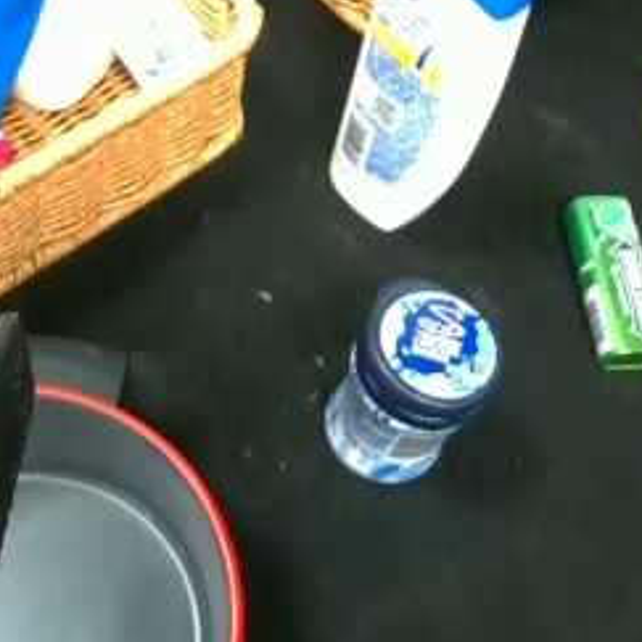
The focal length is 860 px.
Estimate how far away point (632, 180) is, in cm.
42.9
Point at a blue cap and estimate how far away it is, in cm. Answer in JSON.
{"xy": [426, 363], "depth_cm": 27.8}
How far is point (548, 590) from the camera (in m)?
0.331
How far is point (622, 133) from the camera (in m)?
0.442
